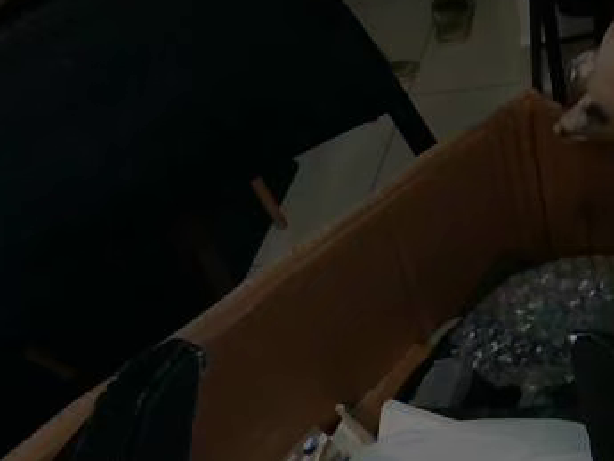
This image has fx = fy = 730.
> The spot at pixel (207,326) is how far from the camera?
~39cm
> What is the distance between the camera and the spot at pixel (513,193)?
~49cm
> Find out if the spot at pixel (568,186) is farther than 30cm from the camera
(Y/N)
Y
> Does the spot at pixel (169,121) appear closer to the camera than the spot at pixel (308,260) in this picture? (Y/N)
N
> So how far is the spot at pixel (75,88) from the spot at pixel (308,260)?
~23cm
